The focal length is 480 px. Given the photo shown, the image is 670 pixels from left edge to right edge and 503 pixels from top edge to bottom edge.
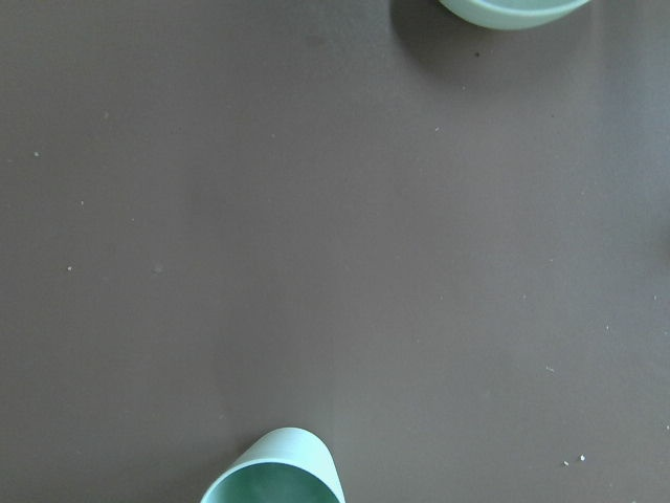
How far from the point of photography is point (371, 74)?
0.326 meters

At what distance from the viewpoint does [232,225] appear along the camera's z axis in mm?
322

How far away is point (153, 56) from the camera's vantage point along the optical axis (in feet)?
1.078

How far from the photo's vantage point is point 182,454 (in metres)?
0.315

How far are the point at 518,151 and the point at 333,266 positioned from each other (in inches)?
5.73

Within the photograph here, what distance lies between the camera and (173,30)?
0.329m

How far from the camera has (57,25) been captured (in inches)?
13.01

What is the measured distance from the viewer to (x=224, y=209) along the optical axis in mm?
323

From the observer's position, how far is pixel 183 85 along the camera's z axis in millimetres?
327

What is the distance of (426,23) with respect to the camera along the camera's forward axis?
0.328 m

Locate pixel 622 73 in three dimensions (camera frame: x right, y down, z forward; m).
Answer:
(0.192, -0.118, 0.325)

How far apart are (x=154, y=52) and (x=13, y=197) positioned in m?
0.136

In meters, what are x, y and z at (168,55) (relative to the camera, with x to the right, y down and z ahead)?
(-0.114, -0.132, 0.328)

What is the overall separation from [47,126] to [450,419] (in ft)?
1.091

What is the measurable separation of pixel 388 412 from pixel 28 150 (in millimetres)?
298

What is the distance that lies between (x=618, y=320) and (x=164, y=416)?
303mm

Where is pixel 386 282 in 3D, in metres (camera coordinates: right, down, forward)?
(0.033, 0.021, 0.319)
